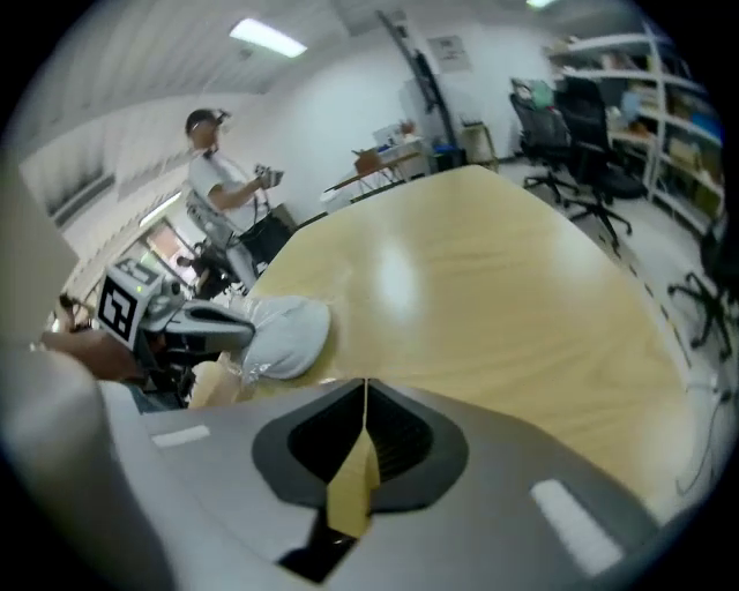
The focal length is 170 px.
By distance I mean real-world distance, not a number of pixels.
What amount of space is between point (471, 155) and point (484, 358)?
322.7 centimetres

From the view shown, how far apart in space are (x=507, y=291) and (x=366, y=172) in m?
1.226

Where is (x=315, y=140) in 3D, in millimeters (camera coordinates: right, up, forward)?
(-907, 2651, 2379)

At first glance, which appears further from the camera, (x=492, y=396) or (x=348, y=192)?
(x=348, y=192)

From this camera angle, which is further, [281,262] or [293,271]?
[281,262]

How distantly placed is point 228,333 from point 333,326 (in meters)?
0.125

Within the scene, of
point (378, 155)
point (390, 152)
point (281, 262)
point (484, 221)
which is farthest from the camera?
point (390, 152)

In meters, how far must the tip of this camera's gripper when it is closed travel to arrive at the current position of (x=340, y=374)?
0.041

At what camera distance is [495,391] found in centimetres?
8.4

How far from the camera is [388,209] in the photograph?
34.9 cm

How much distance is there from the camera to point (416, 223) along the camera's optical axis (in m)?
0.261

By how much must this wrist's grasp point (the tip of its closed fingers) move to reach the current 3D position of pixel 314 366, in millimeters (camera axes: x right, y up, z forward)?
(-45, -18, 51)

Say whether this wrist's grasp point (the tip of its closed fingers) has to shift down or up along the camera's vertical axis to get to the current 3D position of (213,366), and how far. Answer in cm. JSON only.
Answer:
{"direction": "down", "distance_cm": 8.1}

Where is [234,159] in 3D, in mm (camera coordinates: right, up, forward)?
(-2812, 2818, 2594)

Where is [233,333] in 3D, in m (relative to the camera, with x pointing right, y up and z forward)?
(-0.157, -0.047, 0.172)

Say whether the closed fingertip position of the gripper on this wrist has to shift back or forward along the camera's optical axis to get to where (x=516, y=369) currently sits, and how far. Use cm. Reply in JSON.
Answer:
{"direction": "back", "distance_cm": 2.2}

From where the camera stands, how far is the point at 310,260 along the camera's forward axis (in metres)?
0.339

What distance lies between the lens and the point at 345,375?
0.137 metres

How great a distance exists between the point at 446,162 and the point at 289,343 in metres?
2.411

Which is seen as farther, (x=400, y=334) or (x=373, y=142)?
(x=373, y=142)

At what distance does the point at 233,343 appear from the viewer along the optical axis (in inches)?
6.76

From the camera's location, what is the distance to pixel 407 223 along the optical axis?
10.76 inches

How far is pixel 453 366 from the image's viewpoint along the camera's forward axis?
10.7cm

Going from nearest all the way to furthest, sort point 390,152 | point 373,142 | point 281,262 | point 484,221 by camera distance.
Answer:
1. point 484,221
2. point 281,262
3. point 390,152
4. point 373,142

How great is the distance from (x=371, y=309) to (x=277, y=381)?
12.7 centimetres

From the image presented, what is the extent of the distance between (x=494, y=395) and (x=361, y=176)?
51.07 inches

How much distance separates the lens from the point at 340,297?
0.704ft
